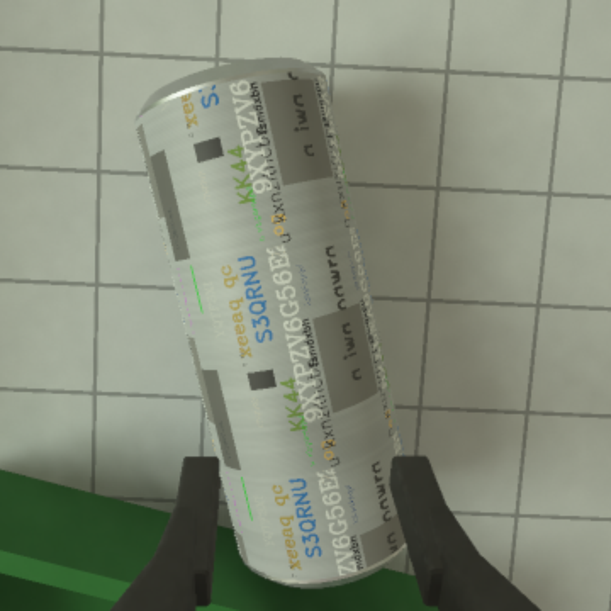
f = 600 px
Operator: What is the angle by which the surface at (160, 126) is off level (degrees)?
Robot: 44°.
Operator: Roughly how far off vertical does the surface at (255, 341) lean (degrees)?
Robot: 74°.
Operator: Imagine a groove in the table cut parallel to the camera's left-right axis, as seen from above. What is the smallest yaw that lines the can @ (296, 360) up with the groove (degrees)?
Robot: 78°.
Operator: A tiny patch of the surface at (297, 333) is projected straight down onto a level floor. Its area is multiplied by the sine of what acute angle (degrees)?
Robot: 84°.
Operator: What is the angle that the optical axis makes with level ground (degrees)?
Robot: 82°.
